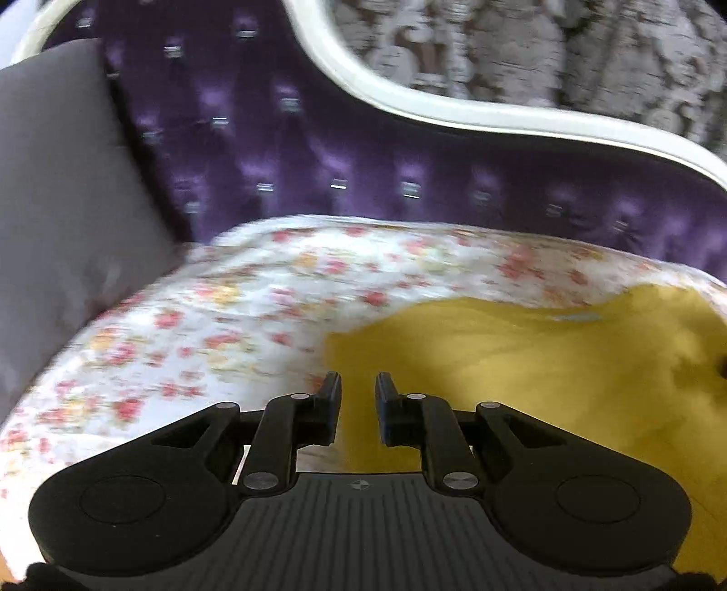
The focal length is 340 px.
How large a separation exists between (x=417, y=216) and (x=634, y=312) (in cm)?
28.1

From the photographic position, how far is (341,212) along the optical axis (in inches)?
16.70

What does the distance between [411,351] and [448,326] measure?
0.038 m

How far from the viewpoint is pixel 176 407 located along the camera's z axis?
0.650ft

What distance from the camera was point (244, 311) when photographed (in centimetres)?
27.9

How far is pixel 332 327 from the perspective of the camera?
0.264m

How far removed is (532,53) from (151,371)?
1.709 feet

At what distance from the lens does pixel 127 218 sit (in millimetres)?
279

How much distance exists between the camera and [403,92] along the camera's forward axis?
0.368m

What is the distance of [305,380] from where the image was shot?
0.728 ft

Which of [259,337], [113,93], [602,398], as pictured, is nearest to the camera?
[602,398]

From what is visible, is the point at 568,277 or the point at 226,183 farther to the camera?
the point at 226,183

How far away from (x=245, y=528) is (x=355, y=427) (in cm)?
14.3

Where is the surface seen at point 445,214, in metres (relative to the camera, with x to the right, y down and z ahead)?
(0.107, -0.110, 0.401)

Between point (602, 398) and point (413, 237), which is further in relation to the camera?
point (413, 237)

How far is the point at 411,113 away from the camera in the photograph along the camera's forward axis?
37.4cm

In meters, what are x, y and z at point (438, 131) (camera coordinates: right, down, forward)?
(0.097, -0.210, 0.368)

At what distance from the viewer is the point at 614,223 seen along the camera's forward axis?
12.87 inches

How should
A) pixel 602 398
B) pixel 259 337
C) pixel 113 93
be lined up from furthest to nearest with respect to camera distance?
1. pixel 113 93
2. pixel 259 337
3. pixel 602 398

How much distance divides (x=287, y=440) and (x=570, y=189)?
0.411 m

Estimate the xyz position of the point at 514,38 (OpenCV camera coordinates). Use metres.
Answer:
(0.190, -0.324, 0.286)

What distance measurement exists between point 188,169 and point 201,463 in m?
0.433
